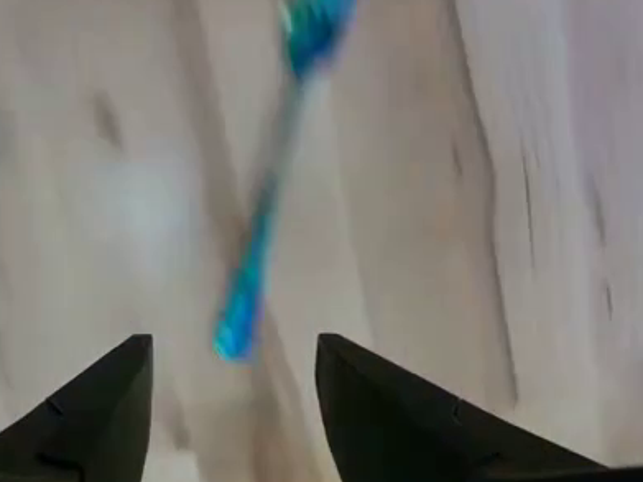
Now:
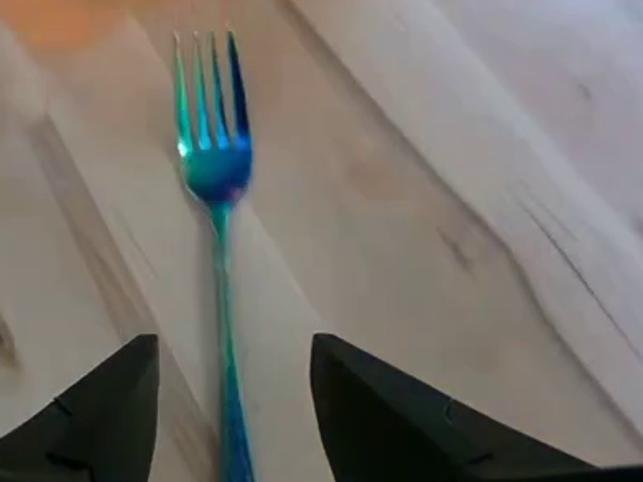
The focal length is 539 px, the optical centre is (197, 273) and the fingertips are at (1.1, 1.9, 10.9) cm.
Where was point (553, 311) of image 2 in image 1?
[498, 221]
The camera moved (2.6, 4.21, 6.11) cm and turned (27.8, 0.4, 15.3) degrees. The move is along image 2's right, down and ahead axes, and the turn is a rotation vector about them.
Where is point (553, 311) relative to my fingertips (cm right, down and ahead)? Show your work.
In image 1: (498, 221)
Lens distortion: small
Corrected for the turn = (498, 221) rotated by (-27.8, -0.4, -15.3) degrees = (515, 406)
Parallax in y = 406 - 311 = 95 px
Pixels from centre = 406 - 273 = 133 px
Depth = (focal length * move down - pixels from centre * move ahead) / parallax = (539 * 4.21 - 133 * 6.11) / 95 = (2269.19 - 812.63) / 95 = 1456.56 / 95 = 15.3 cm
Right of the camera = (x - centre x) * depth / focal length = (553 - 197) * 15.3 / 539 = 10.1 cm
Down from the camera = (y - centre y) * depth / focal length = (311 - 273) * 15.3 / 539 = 1.1 cm
From the fingertips = (right, down, depth) - fingertips = (10.1, 1.1, 15.3) - (1.1, 1.9, 10.9) = (9.0, -0.8, 4.4) cm
Between the fingers? no
